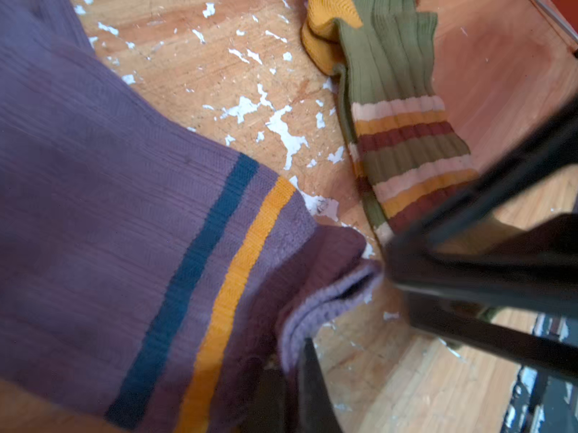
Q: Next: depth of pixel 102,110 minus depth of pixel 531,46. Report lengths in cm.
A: -19.3 cm
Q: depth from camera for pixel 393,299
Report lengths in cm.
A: 13.0 cm
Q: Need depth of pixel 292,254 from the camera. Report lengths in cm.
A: 10.9 cm
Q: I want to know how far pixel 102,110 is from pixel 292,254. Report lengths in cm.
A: 9.5 cm
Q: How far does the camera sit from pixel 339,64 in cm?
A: 14.2 cm
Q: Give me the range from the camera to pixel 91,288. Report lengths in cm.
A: 8.0 cm
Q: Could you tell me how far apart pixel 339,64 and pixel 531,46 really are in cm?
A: 32.0 cm
